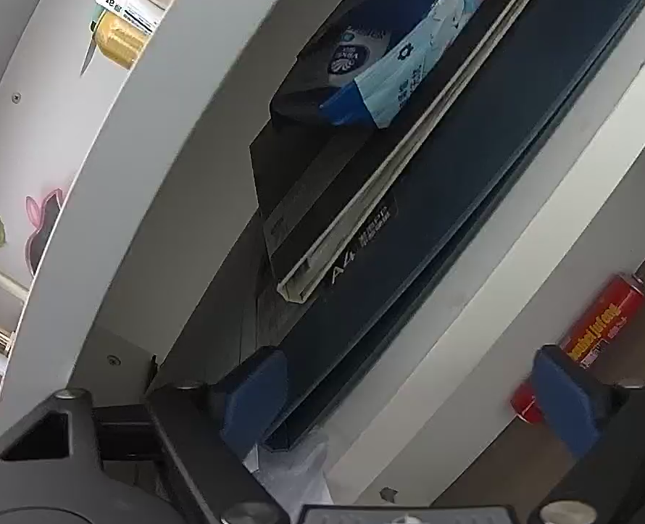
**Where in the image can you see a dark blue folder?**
(527,122)

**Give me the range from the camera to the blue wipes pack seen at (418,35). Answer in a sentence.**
The camera depth at the blue wipes pack seen at (418,35) is 6.8 inches.

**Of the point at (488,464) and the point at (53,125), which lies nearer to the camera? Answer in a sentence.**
Of the point at (488,464) and the point at (53,125), nearest the camera position is the point at (53,125).

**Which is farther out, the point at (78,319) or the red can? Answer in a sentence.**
Of the point at (78,319) and the red can, the camera is farther from the red can.

